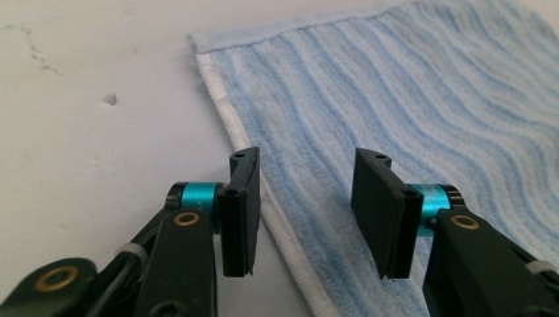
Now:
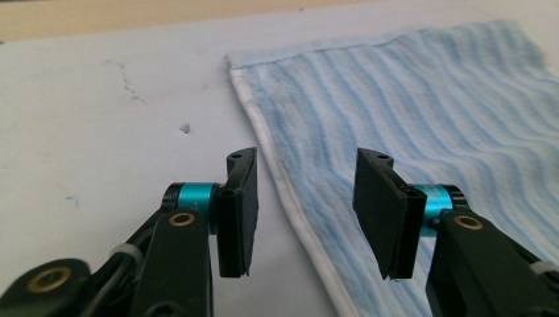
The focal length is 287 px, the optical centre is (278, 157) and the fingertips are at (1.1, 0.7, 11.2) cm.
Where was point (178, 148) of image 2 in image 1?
[102, 123]
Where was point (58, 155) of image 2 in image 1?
out of view
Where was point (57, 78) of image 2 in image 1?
out of view
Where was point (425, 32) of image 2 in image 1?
[419, 4]
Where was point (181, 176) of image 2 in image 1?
[106, 155]
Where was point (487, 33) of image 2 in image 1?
[487, 4]
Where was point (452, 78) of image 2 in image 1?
[457, 52]
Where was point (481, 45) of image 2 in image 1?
[484, 16]
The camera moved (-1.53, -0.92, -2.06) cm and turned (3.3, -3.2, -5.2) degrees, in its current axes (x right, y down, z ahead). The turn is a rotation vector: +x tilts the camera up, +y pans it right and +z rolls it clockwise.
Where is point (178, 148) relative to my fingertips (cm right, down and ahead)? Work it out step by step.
Match in image 1: (102, 123)
Lens distortion: small
Corrected for the turn = (102, 123) rotated by (-3.3, 3.2, 5.2) degrees = (127, 126)
Disparity in x = 127 - 178 = -51 px
Pixels from centre = 127 - 278 = -151 px
Depth = (focal length · move right - pixels from centre · move ahead) / disparity = (287 · (-1.53) - (-151) · (-2.06)) / (-51) = (-439.11 - 311.06) / (-51) = -750.17 / (-51) = 14.7 cm
Right of the camera = (x - centre x) · depth / focal length = (178 - 278) · 14.7 / 287 = -5.1 cm
Down from the camera = (y - centre y) · depth / focal length = (148 - 157) · 14.7 / 287 = -0.5 cm
From the fingertips = (right, down, depth) - fingertips = (-5.1, -0.5, 14.7) - (1.1, 0.7, 11.2) = (-6.2, -1.2, 3.5) cm
If I closed now, would that point be between the fingertips? no
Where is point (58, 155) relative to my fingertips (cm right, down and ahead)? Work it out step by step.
Match in image 1: out of view, so can't triangulate
Depth ≈ 13.2 cm
Right of the camera = (x - centre x) · depth / focal length = (58 - 278) · 13.2 / 287 = -10.1 cm
Down from the camera = (y - centre y) · depth / focal length = (155 - 157) · 13.2 / 287 = -0.1 cm
From the fingertips = (right, down, depth) - fingertips = (-10.1, -0.1, 13.2) - (1.1, 0.7, 11.2) = (-11.2, -0.8, 2.0) cm
If I closed now, would that point be between the fingertips? no
